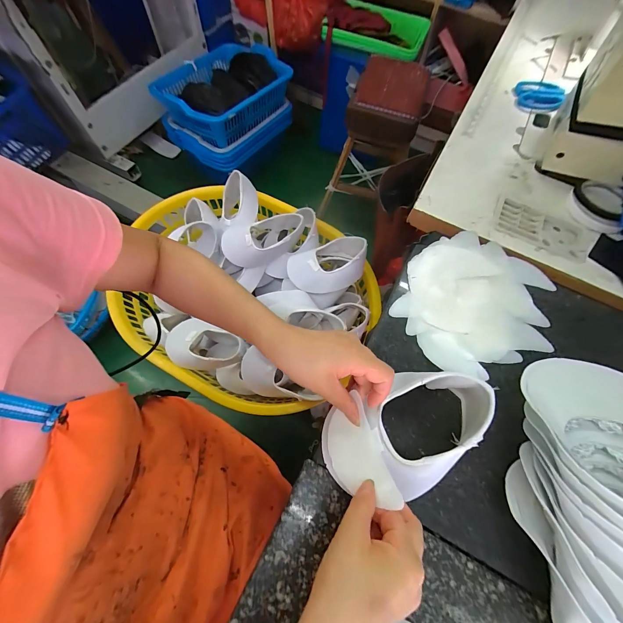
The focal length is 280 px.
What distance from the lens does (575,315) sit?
1.247 ft

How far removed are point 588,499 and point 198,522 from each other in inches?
16.27

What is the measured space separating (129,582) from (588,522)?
0.441 m

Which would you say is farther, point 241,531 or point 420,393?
point 241,531

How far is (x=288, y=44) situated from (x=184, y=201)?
4.544 feet

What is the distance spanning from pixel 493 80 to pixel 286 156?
99.2cm

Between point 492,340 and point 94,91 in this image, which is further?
point 94,91

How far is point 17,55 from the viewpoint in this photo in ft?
3.196

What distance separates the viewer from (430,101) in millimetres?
1314

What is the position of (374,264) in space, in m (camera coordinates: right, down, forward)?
(0.153, -0.112, 0.681)

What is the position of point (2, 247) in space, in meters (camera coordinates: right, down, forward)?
(-0.193, -0.040, 0.176)

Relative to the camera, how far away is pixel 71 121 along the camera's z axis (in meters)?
1.154

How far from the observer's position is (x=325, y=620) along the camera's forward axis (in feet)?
0.607

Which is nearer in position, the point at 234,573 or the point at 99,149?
the point at 234,573

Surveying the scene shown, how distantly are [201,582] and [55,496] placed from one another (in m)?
0.282

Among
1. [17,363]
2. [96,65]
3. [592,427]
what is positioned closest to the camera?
[17,363]

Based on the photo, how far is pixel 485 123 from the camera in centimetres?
55.0

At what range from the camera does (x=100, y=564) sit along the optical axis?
0.284 metres

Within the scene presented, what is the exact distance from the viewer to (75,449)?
19.1 centimetres

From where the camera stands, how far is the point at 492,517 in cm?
28.4

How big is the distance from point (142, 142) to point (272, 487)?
1.834m

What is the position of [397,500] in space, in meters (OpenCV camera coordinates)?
(0.076, 0.168, 0.251)

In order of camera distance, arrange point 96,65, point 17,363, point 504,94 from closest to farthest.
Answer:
point 17,363, point 504,94, point 96,65
